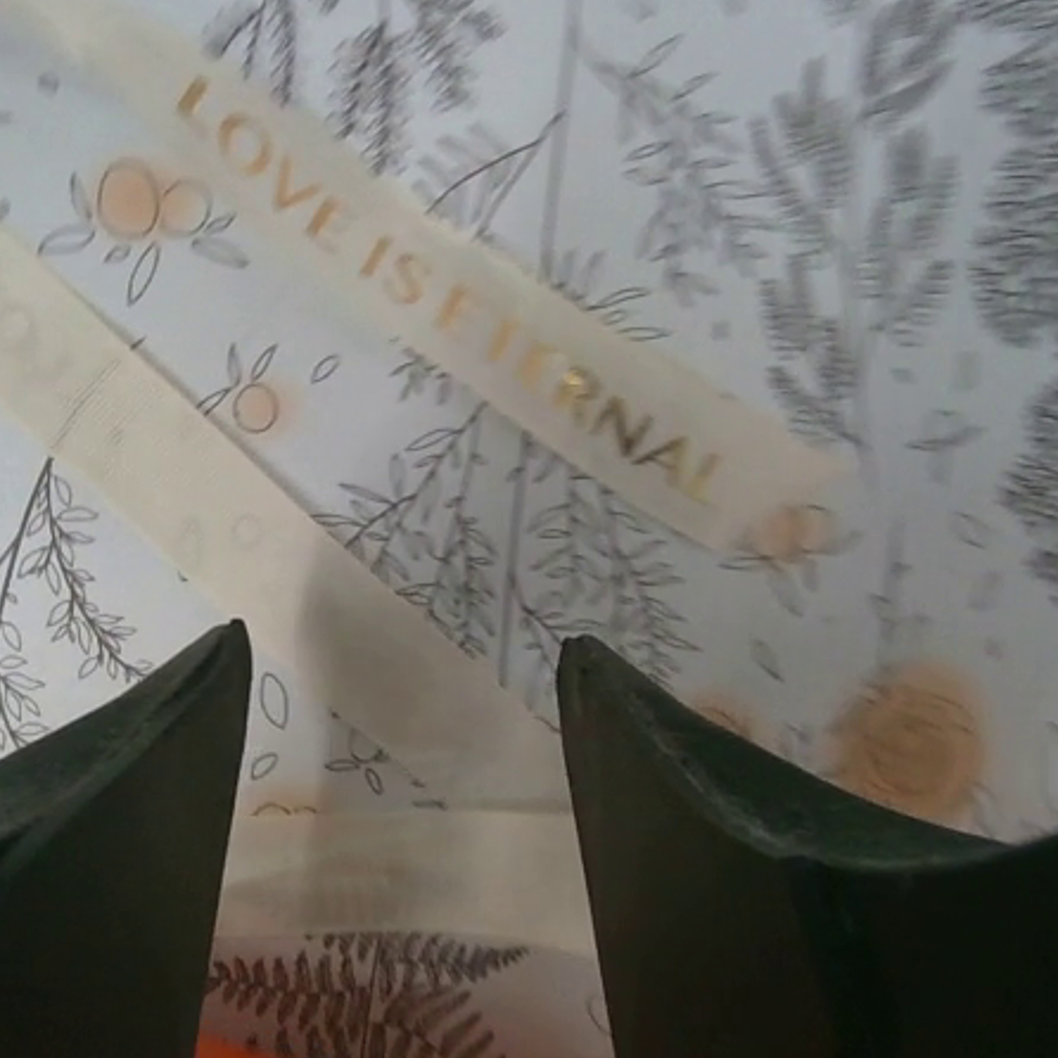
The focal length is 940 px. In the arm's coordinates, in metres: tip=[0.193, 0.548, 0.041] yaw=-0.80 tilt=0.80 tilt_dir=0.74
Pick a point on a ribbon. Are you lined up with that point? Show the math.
Ribbon: at (432, 319)
Going straight down, the gripper lands at: (399, 620)
Error right in the image ~ 0.006 m
Error up in the image ~ 0.056 m
Image right, in the arm's axes = (cos(yaw), sin(yaw)) = (cos(-0.80), sin(-0.80)) = (0.697, -0.717)
Image up, in the arm's axes = (-sin(yaw), cos(yaw)) = (0.717, 0.697)
Move = error right * image right + error up * image up = 0.006 * (0.697, -0.717) + 0.056 * (0.717, 0.697) = (0.044, 0.035) m
Goal = tip + move = (0.193, 0.548) + (0.044, 0.035) = (0.237, 0.583) m
Distance to move = sqrt(0.044**2 + 0.035**2) = 0.056 m
Lined up (within 0.02 m)? 0.056 >= 0.02, so no
